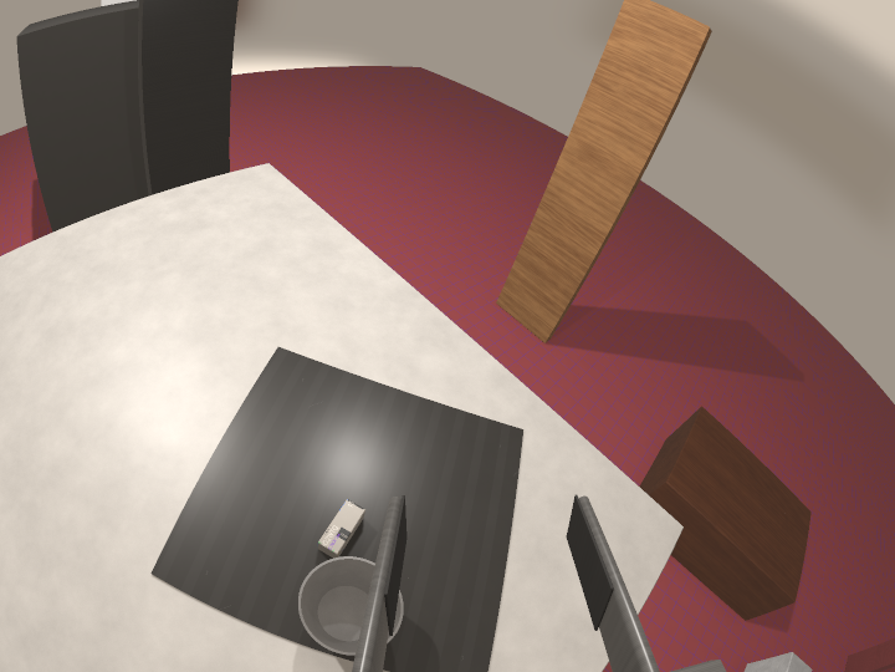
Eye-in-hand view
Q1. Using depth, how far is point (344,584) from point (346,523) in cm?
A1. 6.1

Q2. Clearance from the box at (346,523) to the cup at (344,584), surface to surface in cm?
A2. 1.9

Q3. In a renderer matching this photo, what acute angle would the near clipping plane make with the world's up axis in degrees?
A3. 44

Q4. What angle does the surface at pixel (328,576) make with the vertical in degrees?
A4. 11

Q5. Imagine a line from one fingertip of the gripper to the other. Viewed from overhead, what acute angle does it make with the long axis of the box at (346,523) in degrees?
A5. 67

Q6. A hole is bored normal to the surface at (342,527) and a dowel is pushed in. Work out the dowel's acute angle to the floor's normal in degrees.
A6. 0

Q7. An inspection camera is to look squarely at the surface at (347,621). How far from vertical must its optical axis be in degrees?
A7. 0

